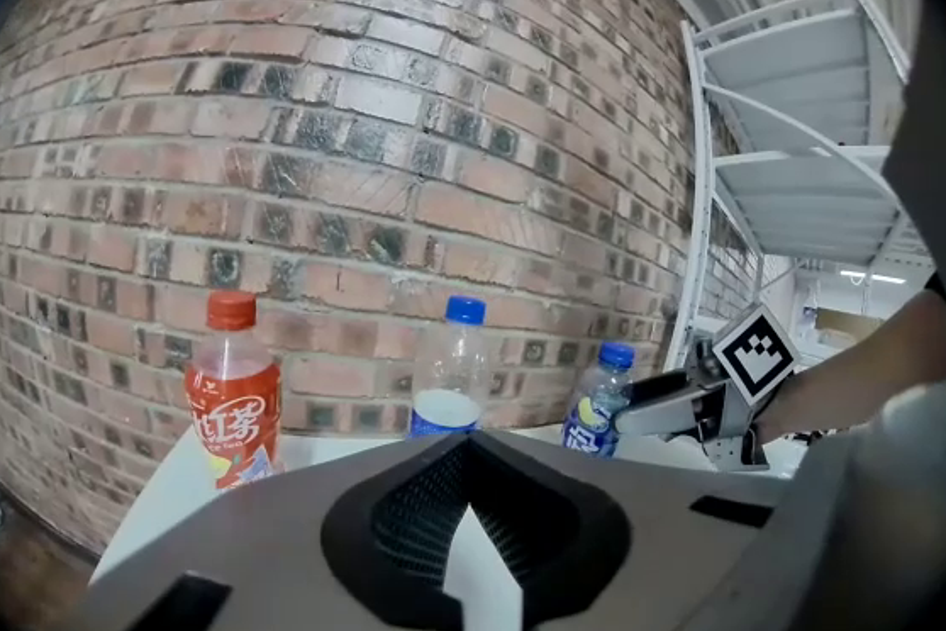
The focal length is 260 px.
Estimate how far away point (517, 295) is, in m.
0.389
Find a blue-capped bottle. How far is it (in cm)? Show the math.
Position in the image: (453, 360)
Edge pixels: (416, 365), (489, 371)
Size in pixels = sqrt((489 - 416)^2 + (371 - 365)^2) = 73 px
True size ≈ 5.9 cm
Depth = focal length * true size / size in pixels = 260 * 5.9 / 73 = 21.0 cm
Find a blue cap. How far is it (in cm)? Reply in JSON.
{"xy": [463, 309], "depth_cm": 19.2}
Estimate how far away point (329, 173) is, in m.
0.270
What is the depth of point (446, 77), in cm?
29.8
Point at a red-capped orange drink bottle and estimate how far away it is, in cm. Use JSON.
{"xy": [234, 379], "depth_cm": 11.3}
